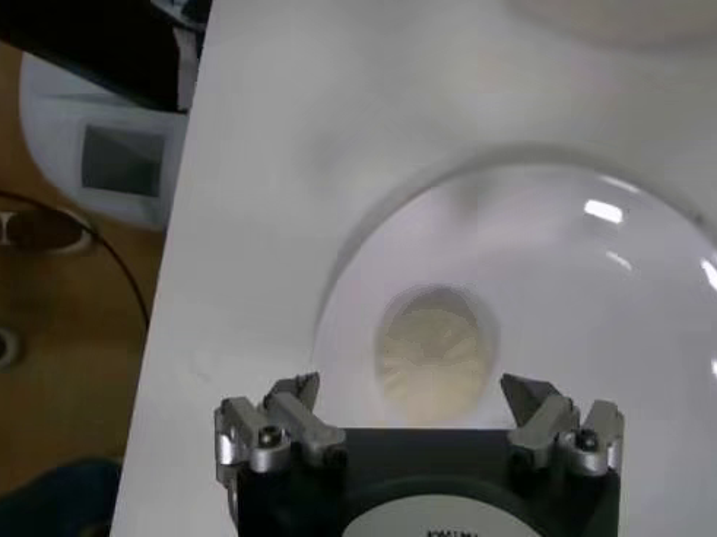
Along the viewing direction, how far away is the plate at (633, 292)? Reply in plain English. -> From the lens, the plate at (633, 292) is about 0.332 meters away.
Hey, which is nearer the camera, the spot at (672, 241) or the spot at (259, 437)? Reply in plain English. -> Of the spot at (672, 241) and the spot at (259, 437), the one in front from the camera's view is the spot at (259, 437).
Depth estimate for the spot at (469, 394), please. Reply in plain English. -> The distance from the camera to the spot at (469, 394) is 0.324 meters.
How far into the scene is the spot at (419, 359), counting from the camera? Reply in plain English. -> The spot at (419, 359) appears at a camera distance of 0.330 meters.
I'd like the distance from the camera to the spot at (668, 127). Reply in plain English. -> The camera is separated from the spot at (668, 127) by 0.344 meters.
